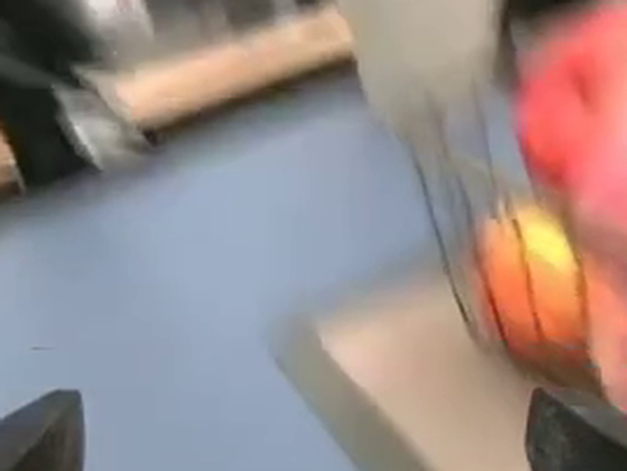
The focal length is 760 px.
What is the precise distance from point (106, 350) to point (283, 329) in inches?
4.26

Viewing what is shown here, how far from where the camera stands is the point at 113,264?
52.4 cm

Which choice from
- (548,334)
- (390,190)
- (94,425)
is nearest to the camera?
(548,334)

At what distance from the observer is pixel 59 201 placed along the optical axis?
641 mm

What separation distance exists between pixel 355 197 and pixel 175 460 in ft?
0.831

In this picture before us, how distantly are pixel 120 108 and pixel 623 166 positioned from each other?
0.560m

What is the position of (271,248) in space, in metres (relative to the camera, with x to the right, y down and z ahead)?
(-0.029, 0.009, 0.504)

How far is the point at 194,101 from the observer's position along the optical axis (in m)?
0.722

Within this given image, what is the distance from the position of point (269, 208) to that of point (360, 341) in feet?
0.566

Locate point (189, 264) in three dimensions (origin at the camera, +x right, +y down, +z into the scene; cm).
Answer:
(-8.5, 2.0, 50.5)

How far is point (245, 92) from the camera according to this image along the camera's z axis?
2.362 feet

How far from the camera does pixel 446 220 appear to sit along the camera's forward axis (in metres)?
0.496

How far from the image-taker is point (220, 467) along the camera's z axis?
34.6cm

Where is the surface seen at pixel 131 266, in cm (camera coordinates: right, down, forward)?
(-12.8, 2.2, 51.9)

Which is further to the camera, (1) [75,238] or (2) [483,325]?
(1) [75,238]

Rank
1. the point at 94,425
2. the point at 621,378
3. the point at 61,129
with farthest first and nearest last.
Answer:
the point at 61,129 → the point at 94,425 → the point at 621,378

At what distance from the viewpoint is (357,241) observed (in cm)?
49.3

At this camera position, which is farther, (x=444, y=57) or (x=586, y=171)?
(x=444, y=57)

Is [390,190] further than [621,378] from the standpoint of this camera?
Yes

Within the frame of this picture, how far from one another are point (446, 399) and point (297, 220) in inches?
8.10

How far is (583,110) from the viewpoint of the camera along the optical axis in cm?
29.7

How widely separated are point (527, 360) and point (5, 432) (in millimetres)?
313

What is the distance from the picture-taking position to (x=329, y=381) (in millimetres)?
385
